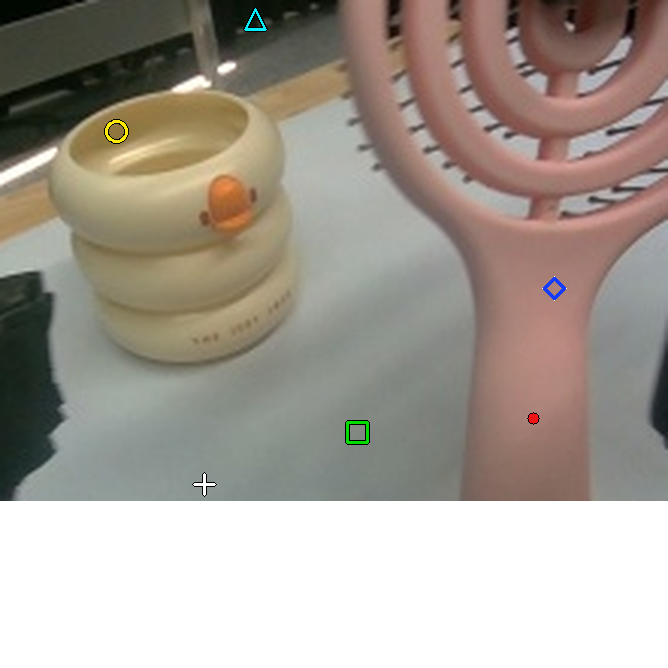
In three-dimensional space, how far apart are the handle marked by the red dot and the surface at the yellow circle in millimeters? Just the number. 253
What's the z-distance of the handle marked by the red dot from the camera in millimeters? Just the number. 116
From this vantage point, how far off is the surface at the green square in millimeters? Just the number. 268
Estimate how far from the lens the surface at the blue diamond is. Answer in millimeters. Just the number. 116
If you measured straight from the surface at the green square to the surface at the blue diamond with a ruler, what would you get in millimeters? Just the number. 169
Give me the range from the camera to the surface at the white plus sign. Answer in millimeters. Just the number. 252
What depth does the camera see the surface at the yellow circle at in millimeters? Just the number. 309
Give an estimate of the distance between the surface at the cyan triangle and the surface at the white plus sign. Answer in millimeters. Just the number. 2258
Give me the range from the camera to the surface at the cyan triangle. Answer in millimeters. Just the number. 2311
